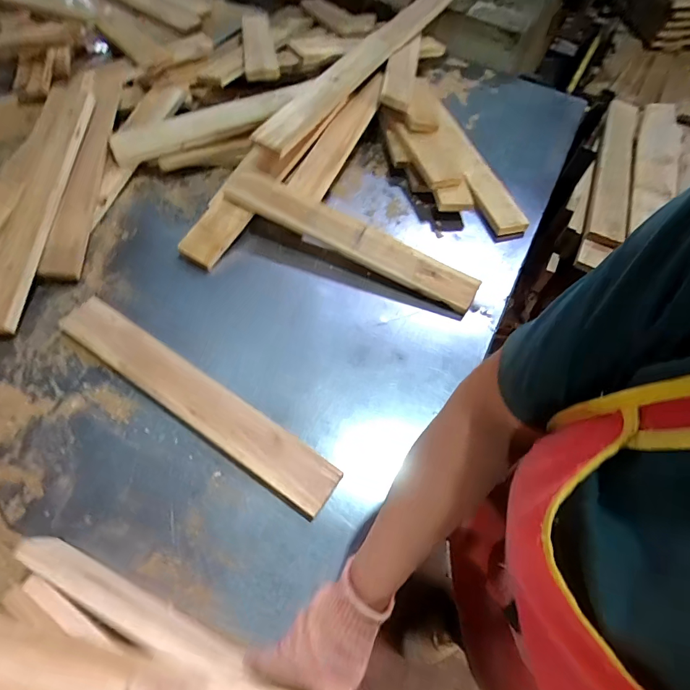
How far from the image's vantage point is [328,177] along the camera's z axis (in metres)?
0.88

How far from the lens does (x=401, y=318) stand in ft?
2.39

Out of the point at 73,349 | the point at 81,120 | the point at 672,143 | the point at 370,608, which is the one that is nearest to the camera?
the point at 370,608

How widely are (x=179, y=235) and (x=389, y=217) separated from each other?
0.44 metres

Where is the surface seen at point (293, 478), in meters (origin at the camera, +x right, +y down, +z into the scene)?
(-0.069, 0.180, 0.543)

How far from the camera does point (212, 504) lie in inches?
21.07

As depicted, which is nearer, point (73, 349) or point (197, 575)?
point (197, 575)

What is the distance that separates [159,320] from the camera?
2.264ft

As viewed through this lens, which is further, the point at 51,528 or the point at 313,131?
the point at 313,131

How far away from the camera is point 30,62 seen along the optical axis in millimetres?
969

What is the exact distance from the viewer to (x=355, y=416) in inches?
23.87

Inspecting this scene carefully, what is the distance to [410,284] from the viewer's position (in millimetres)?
743

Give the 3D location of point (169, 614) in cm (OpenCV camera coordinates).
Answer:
(-19.4, 29.8, 44.7)

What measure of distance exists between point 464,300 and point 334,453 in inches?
14.12

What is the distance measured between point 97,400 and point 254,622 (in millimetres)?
381

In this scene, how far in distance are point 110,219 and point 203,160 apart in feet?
0.77

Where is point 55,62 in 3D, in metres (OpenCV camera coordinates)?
(-0.699, -0.681, 0.976)

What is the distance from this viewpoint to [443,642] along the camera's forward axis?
1.03m

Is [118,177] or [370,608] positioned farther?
[118,177]

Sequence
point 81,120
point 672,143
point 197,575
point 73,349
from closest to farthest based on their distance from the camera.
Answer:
point 197,575 < point 73,349 < point 81,120 < point 672,143

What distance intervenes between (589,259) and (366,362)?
0.54 m

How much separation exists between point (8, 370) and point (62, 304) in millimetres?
133

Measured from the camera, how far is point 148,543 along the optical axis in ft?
1.66
